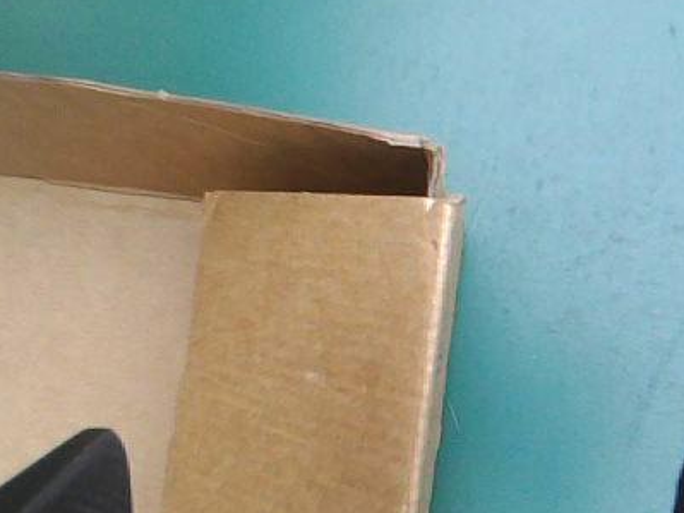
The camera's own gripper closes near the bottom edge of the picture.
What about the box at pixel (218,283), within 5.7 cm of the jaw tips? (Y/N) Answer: N.
